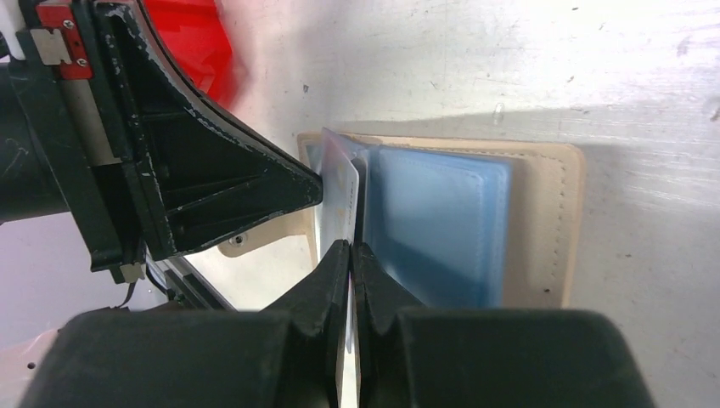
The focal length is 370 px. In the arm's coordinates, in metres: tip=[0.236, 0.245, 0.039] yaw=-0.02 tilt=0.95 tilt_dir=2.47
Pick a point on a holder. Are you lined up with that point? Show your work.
Holder: at (552, 221)
Spot straight below the gripper: (404, 226)
Error right in the image ≈ 0.067 m
Error up in the image ≈ 0.027 m
Image right, in the arm's axes = (cos(yaw), sin(yaw)) = (cos(-0.02), sin(-0.02)) = (1.000, -0.020)
Image up, in the arm's axes = (-sin(yaw), cos(yaw)) = (0.020, 1.000)
Move = error right · image right + error up · image up = 0.067 · (1.000, -0.020) + 0.027 · (0.020, 1.000) = (0.068, 0.026) m
Target = tip + move = (0.236, 0.245) + (0.068, 0.026) = (0.304, 0.271) m
Distance to move = √(0.068² + 0.026²) = 0.073 m
Lined up (within 0.02 m)? 0.073 ≥ 0.02, so no
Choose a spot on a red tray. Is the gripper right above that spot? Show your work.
Red tray: at (191, 42)
Spot straight below the gripper: (404, 226)
Error right in the image ≈ -0.159 m
Error up in the image ≈ 0.084 m
Image right, in the arm's axes = (cos(yaw), sin(yaw)) = (cos(-0.02), sin(-0.02)) = (1.000, -0.020)
Image up, in the arm's axes = (-sin(yaw), cos(yaw)) = (0.020, 1.000)
Move = error right · image right + error up · image up = -0.159 · (1.000, -0.020) + 0.084 · (0.020, 1.000) = (-0.157, 0.087) m
Target = tip + move = (0.236, 0.245) + (-0.157, 0.087) = (0.079, 0.332) m
Distance to move = √((-0.157)² + 0.087²) = 0.179 m
Lined up (within 0.02 m)? 0.179 ≥ 0.02, so no
